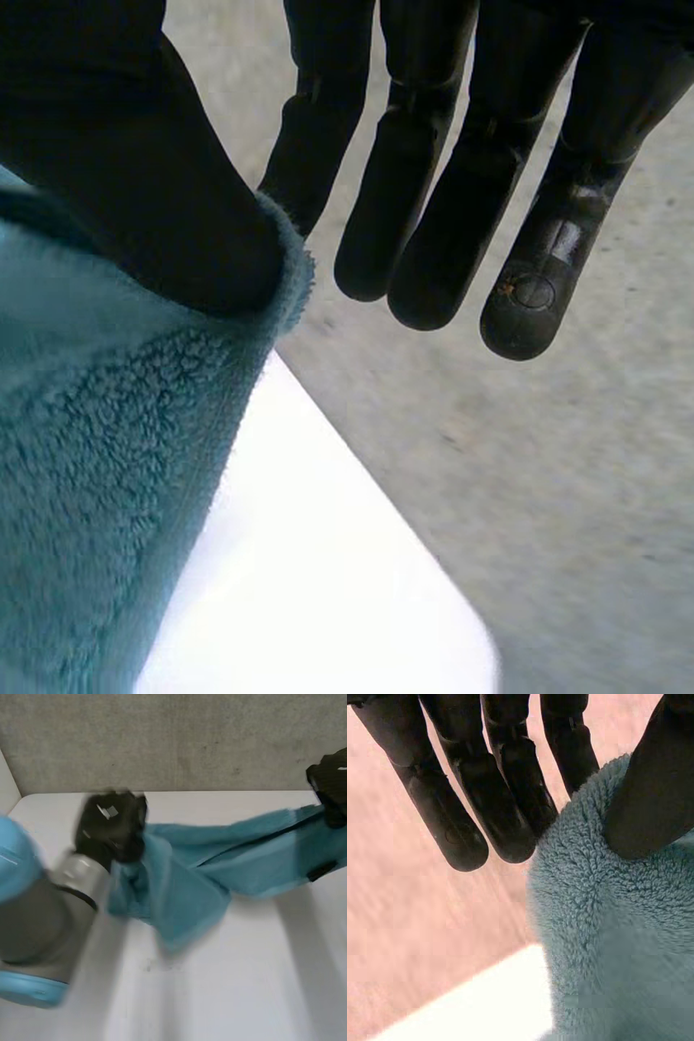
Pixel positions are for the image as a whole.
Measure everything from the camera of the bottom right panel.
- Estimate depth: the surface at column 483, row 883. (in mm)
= 681
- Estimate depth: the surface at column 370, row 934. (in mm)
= 630
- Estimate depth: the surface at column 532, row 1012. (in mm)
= 457
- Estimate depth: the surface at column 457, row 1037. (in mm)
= 488
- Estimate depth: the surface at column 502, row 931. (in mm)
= 691
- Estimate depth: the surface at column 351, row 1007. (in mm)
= 623
